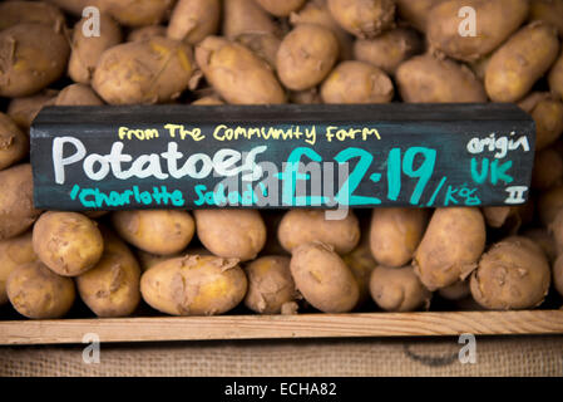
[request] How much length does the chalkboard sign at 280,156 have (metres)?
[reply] approximately 0.31 m
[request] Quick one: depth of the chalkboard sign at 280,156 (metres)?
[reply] approximately 0.55 m
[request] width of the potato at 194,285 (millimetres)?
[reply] approximately 38 mm
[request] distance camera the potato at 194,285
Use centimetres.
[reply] approximately 56 cm
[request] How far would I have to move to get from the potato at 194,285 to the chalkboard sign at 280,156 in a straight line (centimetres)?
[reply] approximately 10 cm
